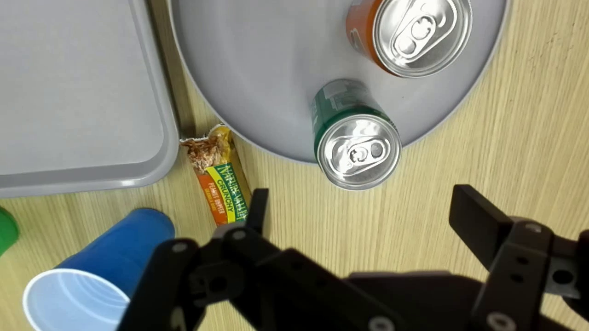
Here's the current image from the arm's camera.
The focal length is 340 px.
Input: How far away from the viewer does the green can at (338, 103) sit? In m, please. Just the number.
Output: 0.231
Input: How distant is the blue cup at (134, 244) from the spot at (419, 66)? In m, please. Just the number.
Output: 0.277
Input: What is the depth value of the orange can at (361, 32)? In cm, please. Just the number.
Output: 21.0
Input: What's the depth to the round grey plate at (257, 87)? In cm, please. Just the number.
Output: 30.5
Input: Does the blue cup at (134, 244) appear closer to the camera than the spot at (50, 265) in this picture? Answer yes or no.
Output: yes
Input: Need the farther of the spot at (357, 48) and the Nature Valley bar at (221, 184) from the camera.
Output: Nature Valley bar at (221, 184)
